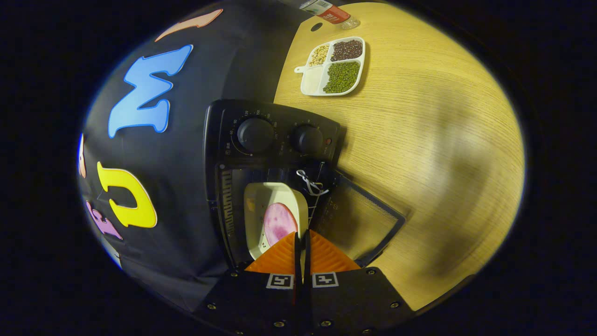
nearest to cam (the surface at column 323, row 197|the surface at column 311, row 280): The surface at column 311, row 280
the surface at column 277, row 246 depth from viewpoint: 11 cm
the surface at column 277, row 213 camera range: 17 cm
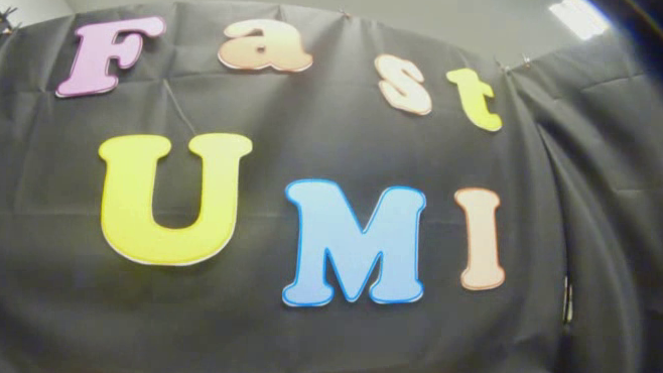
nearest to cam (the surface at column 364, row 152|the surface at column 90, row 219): The surface at column 90, row 219
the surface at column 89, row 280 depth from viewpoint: 52 cm
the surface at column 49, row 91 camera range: 61 cm
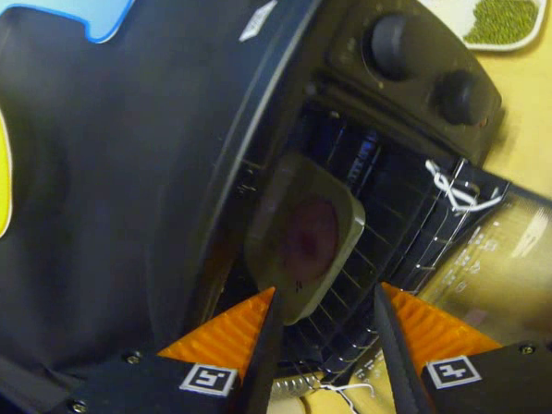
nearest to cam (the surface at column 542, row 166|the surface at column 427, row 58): The surface at column 427, row 58
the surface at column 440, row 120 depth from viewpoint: 15 cm
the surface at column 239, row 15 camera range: 33 cm
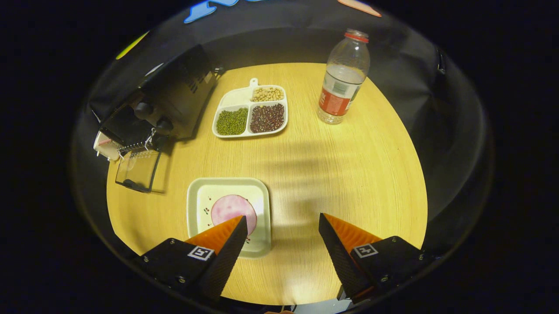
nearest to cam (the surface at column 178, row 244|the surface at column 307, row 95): The surface at column 178, row 244
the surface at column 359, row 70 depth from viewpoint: 12 cm
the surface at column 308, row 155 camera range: 24 cm
